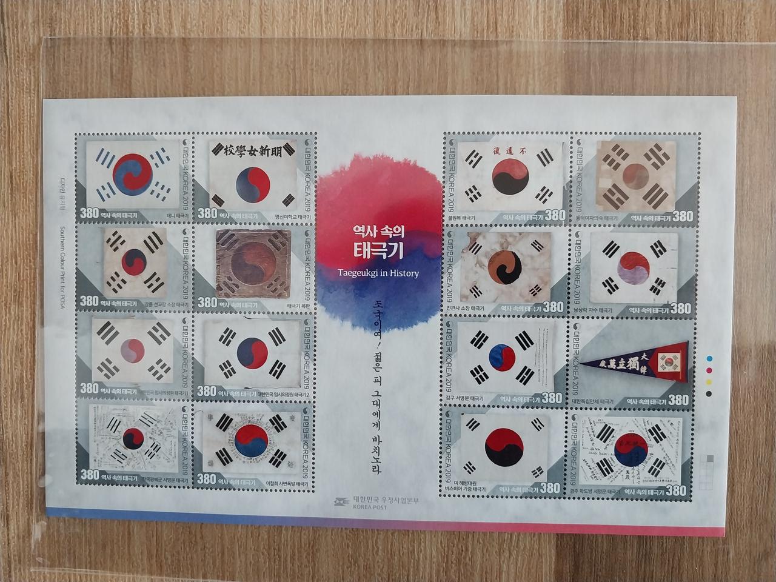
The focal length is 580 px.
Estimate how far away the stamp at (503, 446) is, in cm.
18.2
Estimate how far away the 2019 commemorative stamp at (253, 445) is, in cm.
18.5
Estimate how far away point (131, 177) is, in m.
0.18
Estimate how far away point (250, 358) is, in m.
0.18
